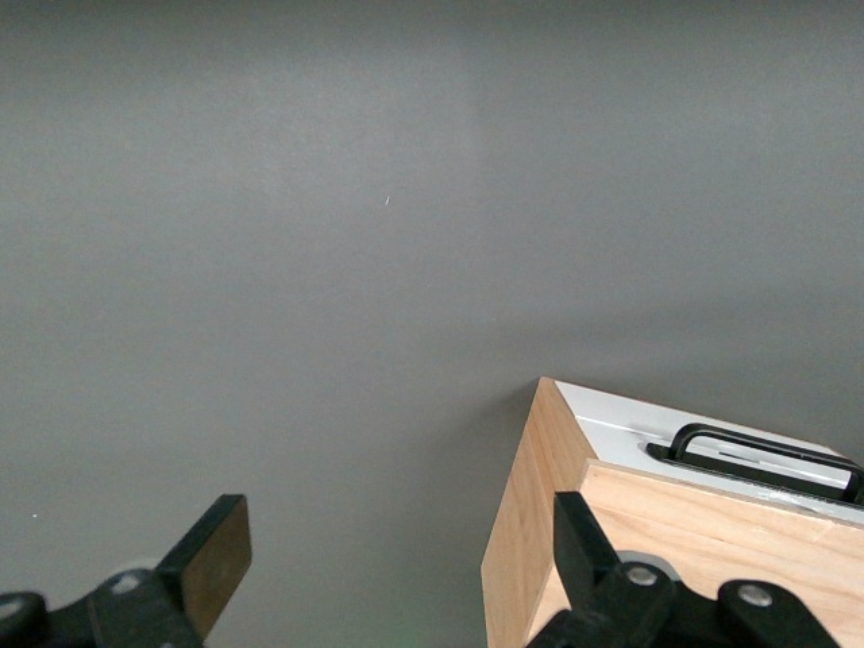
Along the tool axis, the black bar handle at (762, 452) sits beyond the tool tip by 27.4 cm.
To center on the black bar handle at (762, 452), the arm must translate right.
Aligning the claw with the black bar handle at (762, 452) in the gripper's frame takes 28.8 cm to the right and 6.7 cm down.
